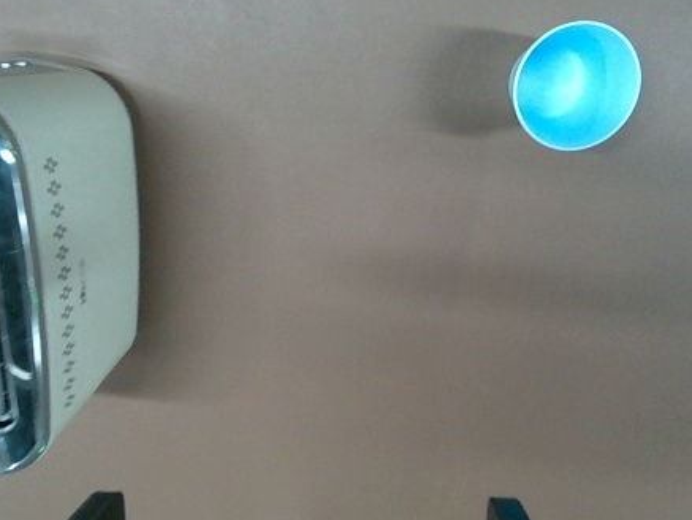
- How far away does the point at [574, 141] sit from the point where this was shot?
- About 407 millimeters
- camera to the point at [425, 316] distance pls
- About 529 millimeters
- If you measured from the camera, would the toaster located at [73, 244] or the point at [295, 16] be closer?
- The toaster located at [73, 244]
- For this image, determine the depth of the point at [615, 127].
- About 391 millimeters
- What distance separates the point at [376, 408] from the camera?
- About 561 millimeters
